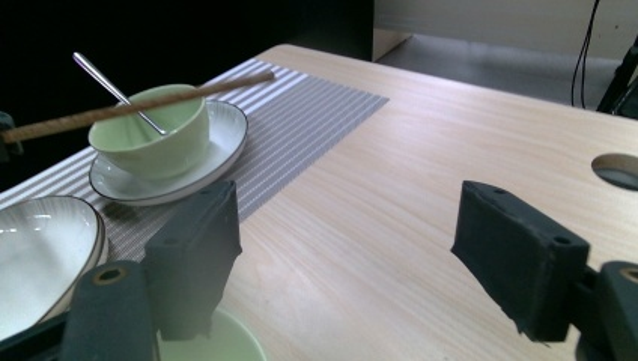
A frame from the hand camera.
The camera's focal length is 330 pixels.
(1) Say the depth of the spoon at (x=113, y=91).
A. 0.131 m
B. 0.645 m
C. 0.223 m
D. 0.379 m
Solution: D.
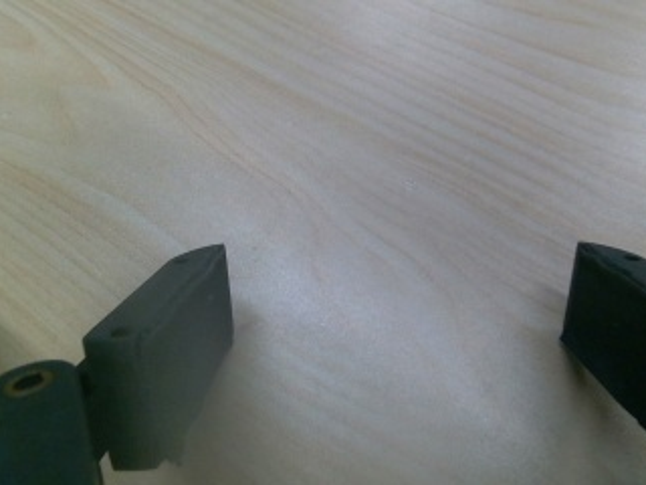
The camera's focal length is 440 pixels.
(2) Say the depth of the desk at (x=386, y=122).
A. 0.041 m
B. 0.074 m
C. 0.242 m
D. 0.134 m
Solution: D.
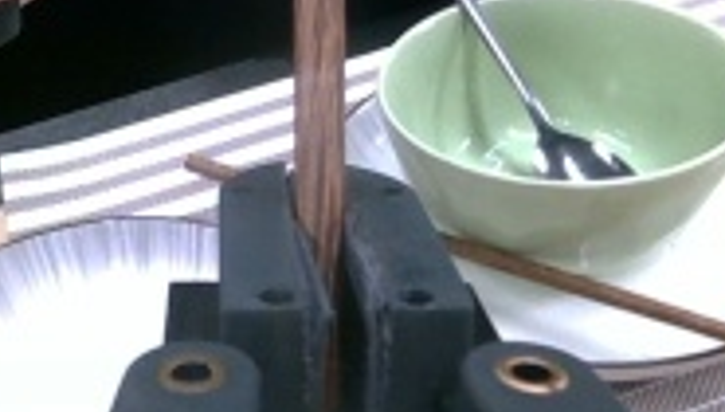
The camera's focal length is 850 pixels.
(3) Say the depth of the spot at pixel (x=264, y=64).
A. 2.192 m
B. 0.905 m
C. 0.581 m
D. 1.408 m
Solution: D.
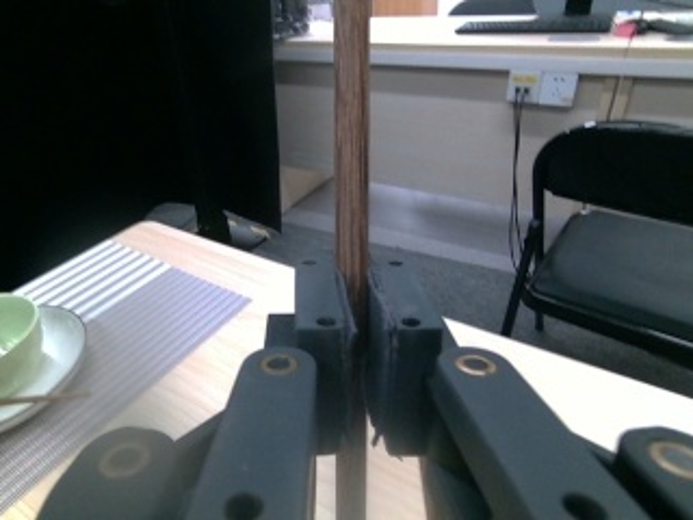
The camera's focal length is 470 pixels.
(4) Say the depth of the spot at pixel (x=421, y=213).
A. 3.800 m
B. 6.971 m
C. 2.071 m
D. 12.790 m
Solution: C.
